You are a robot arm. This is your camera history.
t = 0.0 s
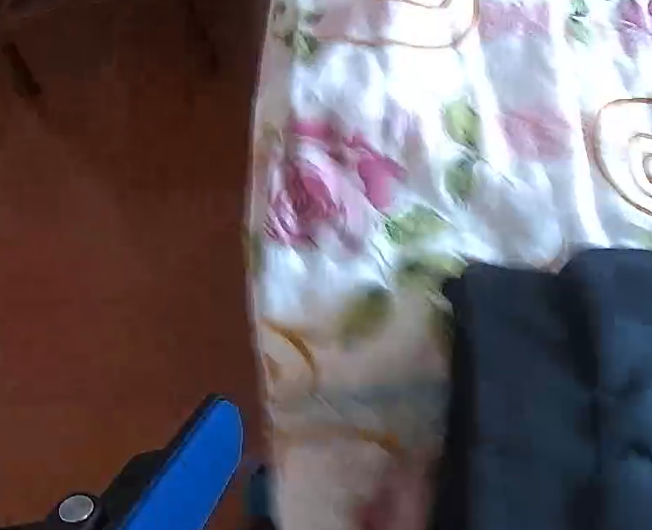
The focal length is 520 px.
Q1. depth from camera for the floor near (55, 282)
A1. 78.5 centimeters.

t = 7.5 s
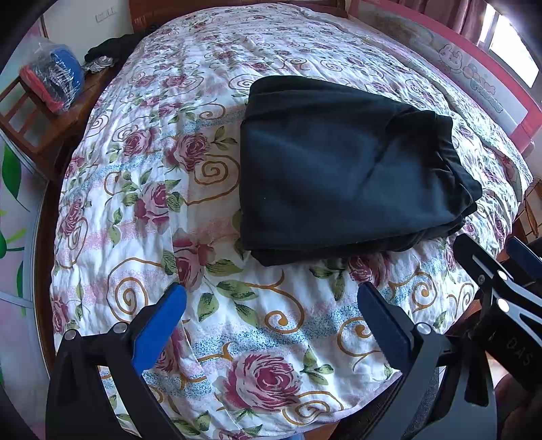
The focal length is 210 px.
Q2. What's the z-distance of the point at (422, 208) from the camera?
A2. 16.2 centimeters.

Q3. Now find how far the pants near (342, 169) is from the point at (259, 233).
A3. 10.1 centimeters.

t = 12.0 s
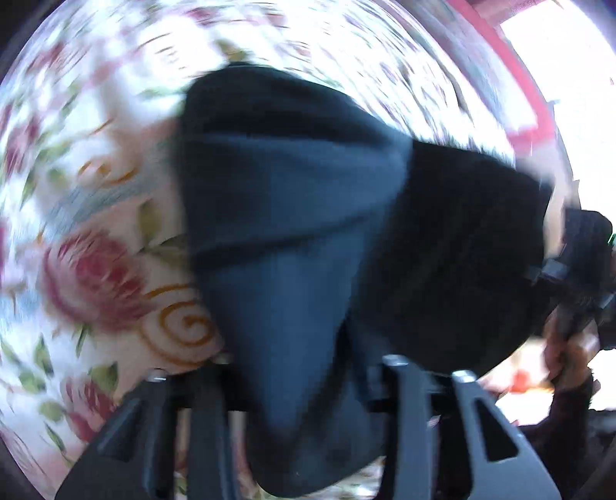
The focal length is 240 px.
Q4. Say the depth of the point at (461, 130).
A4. 35.5 centimeters.

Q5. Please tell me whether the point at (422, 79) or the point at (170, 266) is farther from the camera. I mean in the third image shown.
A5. The point at (422, 79).

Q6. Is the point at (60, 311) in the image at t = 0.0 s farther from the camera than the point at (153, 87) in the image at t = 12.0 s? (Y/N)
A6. Y.

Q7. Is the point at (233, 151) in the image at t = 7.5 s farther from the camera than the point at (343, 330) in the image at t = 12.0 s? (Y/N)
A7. Y.

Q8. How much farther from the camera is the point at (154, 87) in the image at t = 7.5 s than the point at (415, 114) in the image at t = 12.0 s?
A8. 8.8 centimeters.

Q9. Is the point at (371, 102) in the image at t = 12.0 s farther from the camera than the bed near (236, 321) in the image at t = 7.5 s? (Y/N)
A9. Y.

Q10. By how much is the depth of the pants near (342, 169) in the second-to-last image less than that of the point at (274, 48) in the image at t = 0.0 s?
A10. 5.2 centimeters.

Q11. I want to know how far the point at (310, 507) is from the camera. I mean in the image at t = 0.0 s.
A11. 17.5 centimeters.

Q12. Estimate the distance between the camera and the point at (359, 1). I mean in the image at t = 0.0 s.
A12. 22.6 centimeters.

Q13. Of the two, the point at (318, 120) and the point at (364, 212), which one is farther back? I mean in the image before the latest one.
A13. The point at (318, 120).

